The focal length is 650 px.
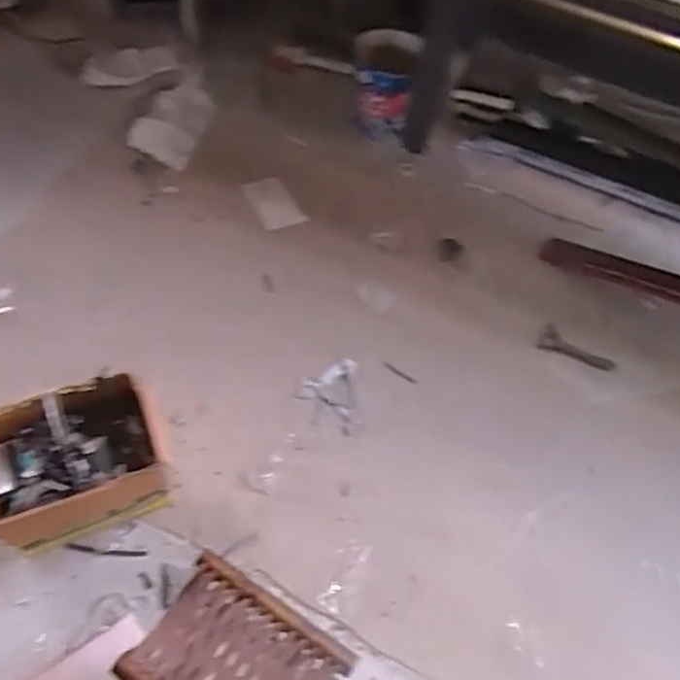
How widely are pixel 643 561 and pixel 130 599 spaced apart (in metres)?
1.148

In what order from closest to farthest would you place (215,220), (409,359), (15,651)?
1. (15,651)
2. (409,359)
3. (215,220)

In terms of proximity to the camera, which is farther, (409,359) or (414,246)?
(414,246)

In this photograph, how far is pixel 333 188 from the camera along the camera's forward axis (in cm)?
204.7

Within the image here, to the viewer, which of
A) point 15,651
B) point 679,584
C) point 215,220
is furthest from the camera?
point 215,220

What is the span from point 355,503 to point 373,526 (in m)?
0.066

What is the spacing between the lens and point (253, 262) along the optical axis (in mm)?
1877

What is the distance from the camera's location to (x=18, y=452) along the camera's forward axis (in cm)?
126.7

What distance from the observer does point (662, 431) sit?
167.5 centimetres

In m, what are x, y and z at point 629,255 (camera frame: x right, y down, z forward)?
(0.868, -0.252, 1.969)

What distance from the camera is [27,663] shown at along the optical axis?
3.995 feet

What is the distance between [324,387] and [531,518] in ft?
1.938

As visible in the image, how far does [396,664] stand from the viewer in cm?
133.2

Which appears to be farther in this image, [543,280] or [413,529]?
[543,280]

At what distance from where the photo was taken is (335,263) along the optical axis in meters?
1.912

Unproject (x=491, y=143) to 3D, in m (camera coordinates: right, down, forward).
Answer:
(0.502, -0.654, 2.182)

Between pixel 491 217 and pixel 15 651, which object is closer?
pixel 15 651

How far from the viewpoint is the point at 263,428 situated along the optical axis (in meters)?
1.553

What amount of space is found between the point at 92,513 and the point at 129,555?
15.0 cm

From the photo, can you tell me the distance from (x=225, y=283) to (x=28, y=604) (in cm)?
94.2

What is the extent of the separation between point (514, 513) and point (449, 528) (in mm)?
162

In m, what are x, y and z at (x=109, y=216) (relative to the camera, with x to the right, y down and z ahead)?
(-0.707, -0.379, 1.979)

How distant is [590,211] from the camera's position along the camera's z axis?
2.034 m
